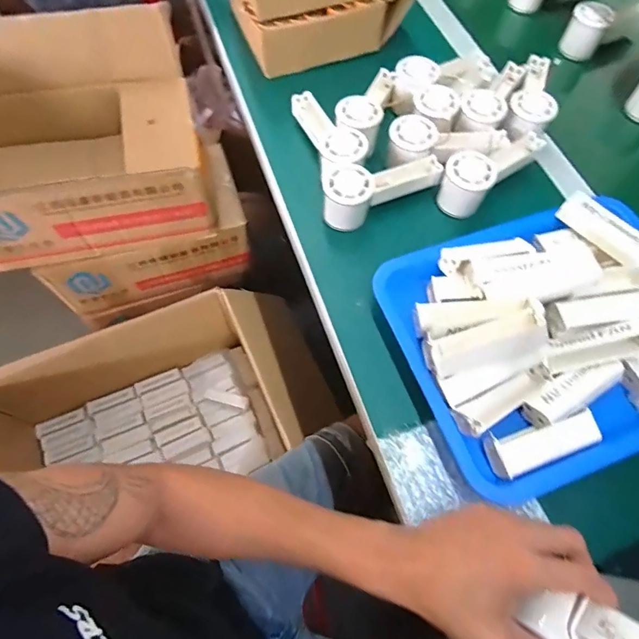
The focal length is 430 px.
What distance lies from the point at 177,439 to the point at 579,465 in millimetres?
809

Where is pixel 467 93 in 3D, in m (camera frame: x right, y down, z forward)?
(0.194, -0.298, 0.565)

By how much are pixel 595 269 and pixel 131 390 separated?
3.098ft

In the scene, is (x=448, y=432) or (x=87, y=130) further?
(x=87, y=130)

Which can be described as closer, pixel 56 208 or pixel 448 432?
pixel 448 432

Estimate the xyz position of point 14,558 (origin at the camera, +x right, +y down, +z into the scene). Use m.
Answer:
(-0.151, 0.119, 0.213)

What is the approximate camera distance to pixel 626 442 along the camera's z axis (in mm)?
402

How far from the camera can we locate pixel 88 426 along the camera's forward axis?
3.133ft

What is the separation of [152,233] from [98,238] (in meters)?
0.086

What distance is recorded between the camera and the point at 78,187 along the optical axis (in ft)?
2.048

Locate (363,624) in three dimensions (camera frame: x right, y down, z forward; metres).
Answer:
(0.080, 0.547, 0.772)

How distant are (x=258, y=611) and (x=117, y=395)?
0.664 m

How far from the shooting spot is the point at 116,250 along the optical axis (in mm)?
756

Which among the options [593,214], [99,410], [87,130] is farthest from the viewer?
[99,410]

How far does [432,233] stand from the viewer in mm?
574

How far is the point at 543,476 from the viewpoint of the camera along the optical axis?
1.265 feet

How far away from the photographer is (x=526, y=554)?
0.310 m

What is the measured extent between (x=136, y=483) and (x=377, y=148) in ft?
1.594

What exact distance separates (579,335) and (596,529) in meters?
0.242

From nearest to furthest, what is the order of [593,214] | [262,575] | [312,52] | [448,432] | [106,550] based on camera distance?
[106,550]
[448,432]
[593,214]
[262,575]
[312,52]

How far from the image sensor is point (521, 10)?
76.1 cm

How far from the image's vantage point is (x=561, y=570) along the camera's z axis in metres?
0.314

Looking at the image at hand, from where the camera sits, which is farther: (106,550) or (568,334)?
(568,334)
